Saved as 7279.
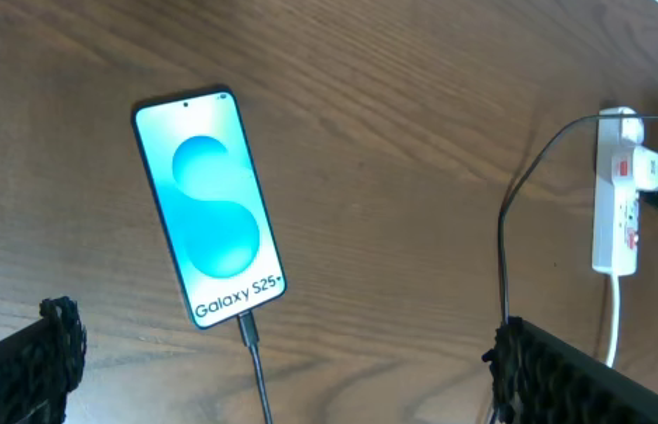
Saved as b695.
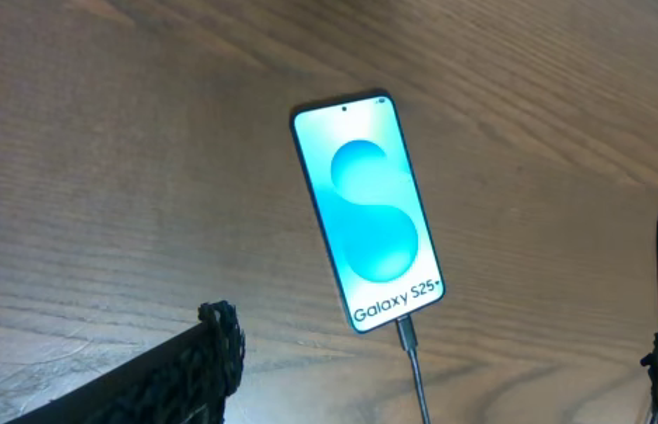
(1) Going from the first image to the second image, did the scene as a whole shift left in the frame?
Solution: no
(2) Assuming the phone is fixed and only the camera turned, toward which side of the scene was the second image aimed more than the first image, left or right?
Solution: left
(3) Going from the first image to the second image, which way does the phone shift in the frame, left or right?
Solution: right
